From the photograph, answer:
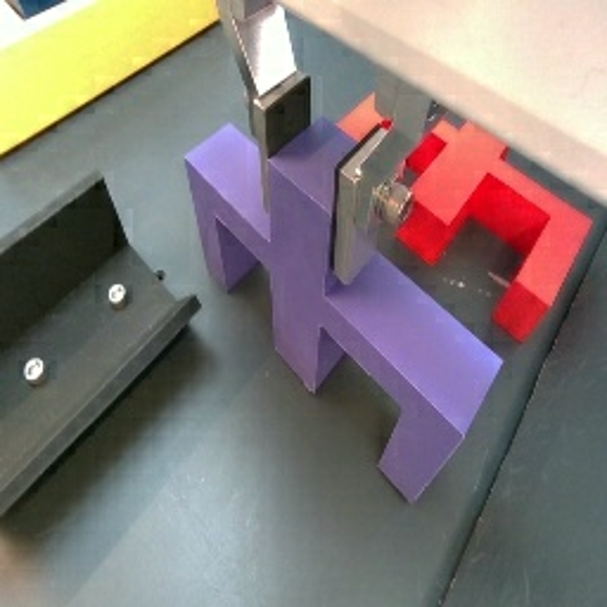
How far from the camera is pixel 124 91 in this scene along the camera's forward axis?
0.32m

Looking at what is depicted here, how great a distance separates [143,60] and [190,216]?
14.9 centimetres

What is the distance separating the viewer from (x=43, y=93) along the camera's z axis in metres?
0.28

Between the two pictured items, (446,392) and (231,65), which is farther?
(231,65)

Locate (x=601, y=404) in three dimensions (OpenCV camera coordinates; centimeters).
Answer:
(14.5, 3.6, 17.4)

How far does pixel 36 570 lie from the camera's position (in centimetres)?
16.5

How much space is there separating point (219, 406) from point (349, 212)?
121 millimetres

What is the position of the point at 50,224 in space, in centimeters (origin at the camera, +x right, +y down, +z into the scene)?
(-12.9, -3.1, 19.2)

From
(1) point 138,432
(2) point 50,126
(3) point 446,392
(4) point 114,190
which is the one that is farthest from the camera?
(2) point 50,126

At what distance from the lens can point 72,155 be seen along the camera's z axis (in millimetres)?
282

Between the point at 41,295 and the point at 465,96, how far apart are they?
22.3 cm

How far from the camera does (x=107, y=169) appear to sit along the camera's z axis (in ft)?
0.91

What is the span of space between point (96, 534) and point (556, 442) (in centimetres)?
22.0

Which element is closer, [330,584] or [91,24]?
[330,584]

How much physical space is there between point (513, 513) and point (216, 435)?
0.14 metres

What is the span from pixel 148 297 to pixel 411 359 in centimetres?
15.6

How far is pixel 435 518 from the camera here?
0.588ft

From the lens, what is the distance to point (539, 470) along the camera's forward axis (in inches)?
6.68

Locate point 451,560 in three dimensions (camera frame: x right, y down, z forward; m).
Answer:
(0.072, 0.090, 0.171)

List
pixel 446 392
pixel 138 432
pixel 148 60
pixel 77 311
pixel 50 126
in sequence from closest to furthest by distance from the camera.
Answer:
pixel 446 392, pixel 138 432, pixel 77 311, pixel 50 126, pixel 148 60

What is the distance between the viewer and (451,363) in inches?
5.36

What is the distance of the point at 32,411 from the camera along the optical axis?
7.44 inches
